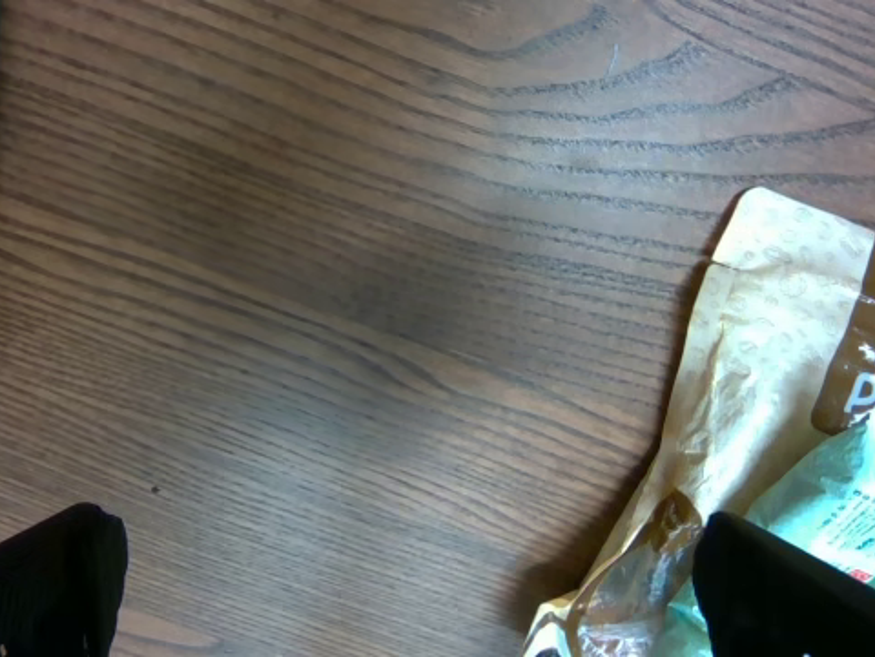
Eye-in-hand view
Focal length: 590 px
Q: Would cropping away the left half of the photo leave the part of the beige-and-brown snack bag at (833, 331) in it?
A: yes
Q: Which side of the frame, right or left, is free of the beige-and-brown snack bag at (833, 331)?
A: left
